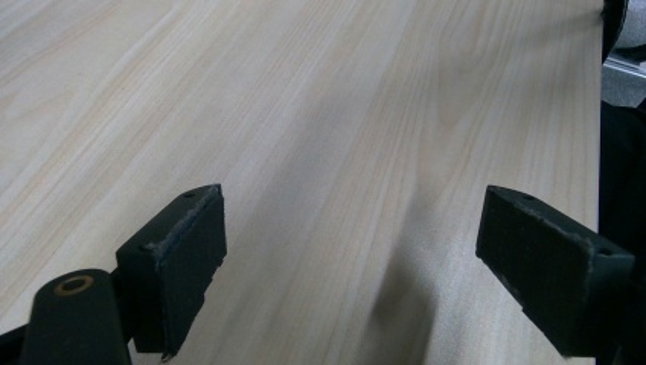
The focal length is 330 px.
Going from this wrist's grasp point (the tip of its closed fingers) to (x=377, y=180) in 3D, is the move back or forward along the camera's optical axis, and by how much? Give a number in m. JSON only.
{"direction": "forward", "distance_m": 0.027}

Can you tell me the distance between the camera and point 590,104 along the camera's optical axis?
0.540ft

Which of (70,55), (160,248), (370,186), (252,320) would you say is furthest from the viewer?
(70,55)

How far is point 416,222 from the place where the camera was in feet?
0.437

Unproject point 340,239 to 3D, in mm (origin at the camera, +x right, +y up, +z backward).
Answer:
(7, -22, -129)

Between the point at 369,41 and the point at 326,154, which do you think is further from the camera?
the point at 369,41

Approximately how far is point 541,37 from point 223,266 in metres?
0.206

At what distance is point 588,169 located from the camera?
0.148 m

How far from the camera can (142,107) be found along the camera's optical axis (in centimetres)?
15.3

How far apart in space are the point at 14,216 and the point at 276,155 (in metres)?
0.104

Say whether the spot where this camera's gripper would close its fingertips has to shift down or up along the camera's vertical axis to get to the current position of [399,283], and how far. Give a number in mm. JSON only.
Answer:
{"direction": "down", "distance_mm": 30}

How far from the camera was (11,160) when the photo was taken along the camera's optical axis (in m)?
0.138

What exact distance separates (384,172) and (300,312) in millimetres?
66

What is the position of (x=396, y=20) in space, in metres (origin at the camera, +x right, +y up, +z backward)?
(0.042, 0.092, -0.186)

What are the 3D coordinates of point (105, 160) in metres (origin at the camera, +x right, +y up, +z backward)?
(-0.092, 0.010, -0.140)

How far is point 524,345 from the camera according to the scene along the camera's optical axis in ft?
0.375

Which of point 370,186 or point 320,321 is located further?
point 370,186

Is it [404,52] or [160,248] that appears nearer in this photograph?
[160,248]

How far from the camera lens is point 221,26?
179mm

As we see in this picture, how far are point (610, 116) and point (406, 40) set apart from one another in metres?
0.198

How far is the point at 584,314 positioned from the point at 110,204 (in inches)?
5.99

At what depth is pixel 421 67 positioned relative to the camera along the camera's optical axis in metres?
0.171

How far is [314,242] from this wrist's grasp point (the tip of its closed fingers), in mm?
25

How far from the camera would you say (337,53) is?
0.173 metres

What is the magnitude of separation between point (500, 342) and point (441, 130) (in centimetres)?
9.0

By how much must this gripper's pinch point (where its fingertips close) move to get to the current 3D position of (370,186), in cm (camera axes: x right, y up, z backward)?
(1.0, 0.6, -2.6)

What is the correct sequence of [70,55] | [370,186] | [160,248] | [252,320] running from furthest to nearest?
[70,55] > [370,186] > [252,320] > [160,248]
